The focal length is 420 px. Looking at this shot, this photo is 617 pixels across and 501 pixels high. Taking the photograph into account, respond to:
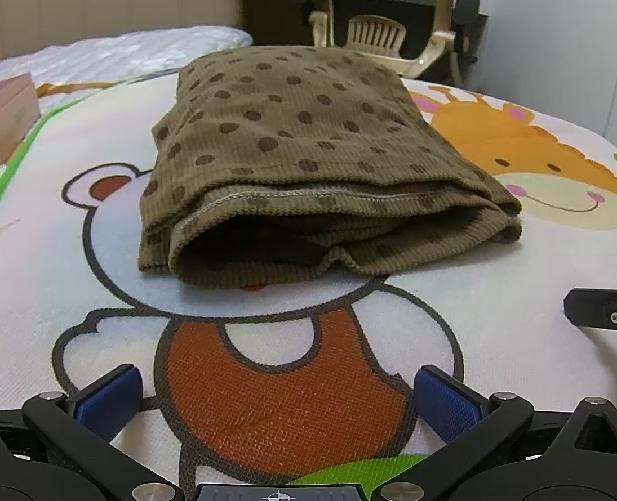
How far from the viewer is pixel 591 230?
26.1cm

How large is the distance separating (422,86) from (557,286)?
34.9cm

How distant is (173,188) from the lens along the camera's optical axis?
0.194m

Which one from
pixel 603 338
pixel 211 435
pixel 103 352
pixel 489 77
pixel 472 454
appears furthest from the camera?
pixel 489 77

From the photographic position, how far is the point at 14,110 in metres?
0.379

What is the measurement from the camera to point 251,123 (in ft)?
0.719

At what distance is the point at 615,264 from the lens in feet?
0.755

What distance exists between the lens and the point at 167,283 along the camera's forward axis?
0.630 ft

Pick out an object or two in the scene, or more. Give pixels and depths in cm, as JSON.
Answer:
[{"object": "cartoon-print mat", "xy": [12, 247], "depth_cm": 19.2}]

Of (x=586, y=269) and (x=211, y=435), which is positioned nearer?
(x=211, y=435)

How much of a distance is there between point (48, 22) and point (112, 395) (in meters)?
1.631

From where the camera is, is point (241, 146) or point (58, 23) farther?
point (58, 23)

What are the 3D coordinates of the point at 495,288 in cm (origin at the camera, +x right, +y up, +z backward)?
(9.8, -1.9, -20.4)

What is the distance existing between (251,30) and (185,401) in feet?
5.444

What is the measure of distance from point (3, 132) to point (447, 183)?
0.420 m

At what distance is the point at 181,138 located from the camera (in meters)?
0.213

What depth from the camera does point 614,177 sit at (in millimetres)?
341

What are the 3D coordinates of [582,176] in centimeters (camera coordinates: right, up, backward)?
(26.4, 7.3, -33.8)
